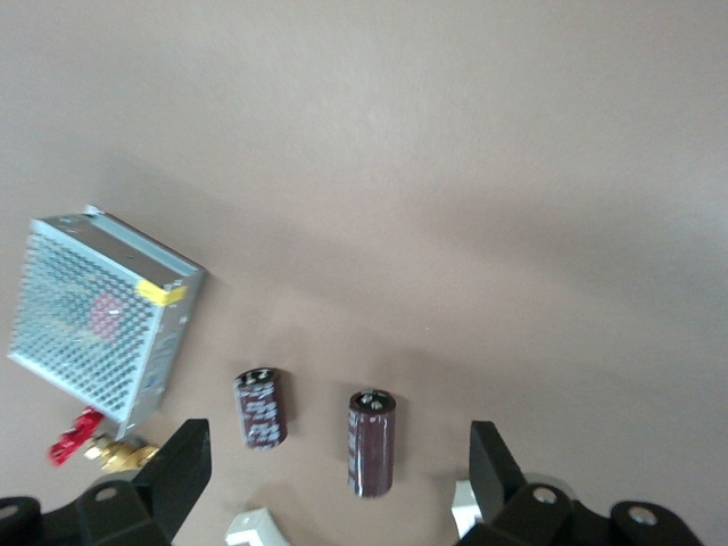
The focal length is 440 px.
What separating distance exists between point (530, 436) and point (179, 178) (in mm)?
277

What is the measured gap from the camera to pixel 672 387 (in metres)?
0.246

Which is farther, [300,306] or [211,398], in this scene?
[211,398]

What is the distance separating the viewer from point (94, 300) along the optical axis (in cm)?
28.2

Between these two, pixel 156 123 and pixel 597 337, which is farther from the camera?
pixel 156 123

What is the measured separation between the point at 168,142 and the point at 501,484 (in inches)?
10.66

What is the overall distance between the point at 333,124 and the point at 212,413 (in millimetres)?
225

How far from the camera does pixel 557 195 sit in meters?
0.235

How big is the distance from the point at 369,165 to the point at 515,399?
16.7 cm

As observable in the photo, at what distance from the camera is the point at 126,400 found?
0.972 feet

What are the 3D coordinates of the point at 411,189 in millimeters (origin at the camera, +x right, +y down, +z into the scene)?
(25, -51, 253)

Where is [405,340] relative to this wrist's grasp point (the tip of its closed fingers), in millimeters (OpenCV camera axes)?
(34, -23, 112)

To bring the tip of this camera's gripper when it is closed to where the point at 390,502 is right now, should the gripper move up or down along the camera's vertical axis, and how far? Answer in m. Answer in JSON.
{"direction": "down", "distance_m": 0.096}

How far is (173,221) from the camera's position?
11.57 inches

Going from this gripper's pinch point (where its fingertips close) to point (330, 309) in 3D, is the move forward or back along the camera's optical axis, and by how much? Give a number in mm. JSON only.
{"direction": "forward", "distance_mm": 119}

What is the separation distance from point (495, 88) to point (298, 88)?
10.9 centimetres

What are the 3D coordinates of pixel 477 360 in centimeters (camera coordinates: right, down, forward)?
(6.7, 5.0, 26.9)

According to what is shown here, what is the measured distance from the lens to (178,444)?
0.129m

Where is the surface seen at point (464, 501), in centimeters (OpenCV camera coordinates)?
(6.1, 14.0, 27.4)

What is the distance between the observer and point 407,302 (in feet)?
0.885

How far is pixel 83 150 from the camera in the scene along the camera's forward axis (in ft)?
0.971

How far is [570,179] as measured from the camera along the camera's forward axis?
23.2 centimetres

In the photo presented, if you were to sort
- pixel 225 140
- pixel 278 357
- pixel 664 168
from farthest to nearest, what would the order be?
1. pixel 278 357
2. pixel 225 140
3. pixel 664 168

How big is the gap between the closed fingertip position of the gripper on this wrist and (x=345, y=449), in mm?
155

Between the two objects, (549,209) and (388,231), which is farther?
(388,231)

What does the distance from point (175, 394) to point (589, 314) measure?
0.953ft

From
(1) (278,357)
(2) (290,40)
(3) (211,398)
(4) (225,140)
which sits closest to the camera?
(2) (290,40)
